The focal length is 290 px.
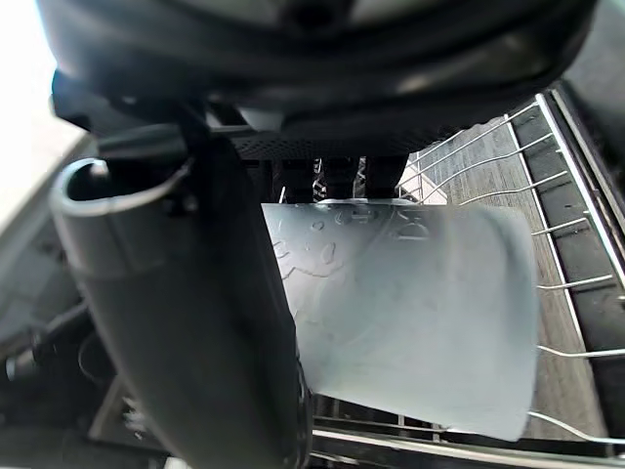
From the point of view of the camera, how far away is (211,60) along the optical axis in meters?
0.047

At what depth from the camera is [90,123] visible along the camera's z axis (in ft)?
0.172

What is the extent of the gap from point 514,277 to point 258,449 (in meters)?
0.079

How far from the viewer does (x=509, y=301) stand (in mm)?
80

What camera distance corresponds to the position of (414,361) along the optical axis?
0.267 ft

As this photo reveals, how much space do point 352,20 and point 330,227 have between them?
0.225 ft

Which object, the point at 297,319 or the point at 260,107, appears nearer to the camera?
the point at 260,107

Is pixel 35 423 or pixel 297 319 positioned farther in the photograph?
pixel 35 423

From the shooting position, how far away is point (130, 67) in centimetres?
4.7

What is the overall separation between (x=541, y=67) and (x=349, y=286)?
0.068m

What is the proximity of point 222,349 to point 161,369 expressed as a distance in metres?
0.011

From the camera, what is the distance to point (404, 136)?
0.243ft

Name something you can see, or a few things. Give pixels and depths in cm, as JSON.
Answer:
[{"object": "cup", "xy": [410, 304], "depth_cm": 8.6}]

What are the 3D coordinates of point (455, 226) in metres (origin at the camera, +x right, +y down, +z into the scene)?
(0.043, -0.004, 0.092)

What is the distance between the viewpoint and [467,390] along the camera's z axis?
77mm

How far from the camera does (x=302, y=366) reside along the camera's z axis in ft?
0.284

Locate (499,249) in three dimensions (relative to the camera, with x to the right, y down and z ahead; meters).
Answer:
(0.052, 0.003, 0.085)

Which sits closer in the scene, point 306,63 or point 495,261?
point 306,63
